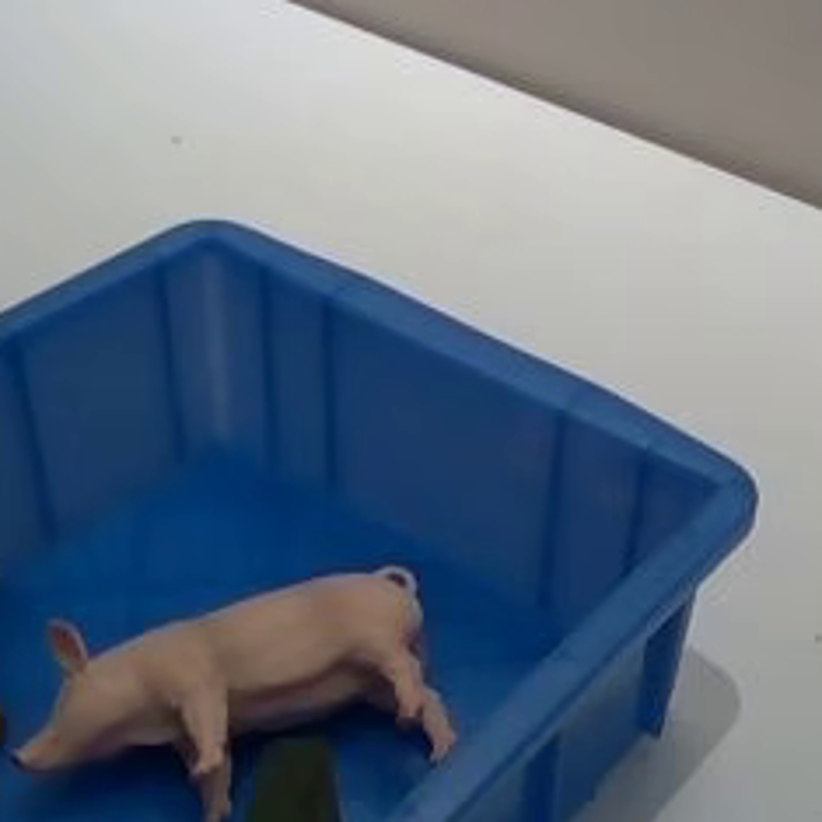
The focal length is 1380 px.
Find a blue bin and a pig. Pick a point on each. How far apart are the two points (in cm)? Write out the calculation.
Blue bin: pixel (222, 417), depth ~ 39.9 cm
Pig: pixel (285, 655), depth ~ 31.4 cm
Gap in the image plane ~ 6.5 cm
Depth gap = 39.9 - 31.4 = 8.5 cm
Distance = sqrt(gap in the image plane**2 + depth gap**2) = sqrt(6.5**2 + 8.5**2) = 10.7 cm
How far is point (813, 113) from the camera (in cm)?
56.0
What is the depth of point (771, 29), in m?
0.554
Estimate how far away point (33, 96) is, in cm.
57.7
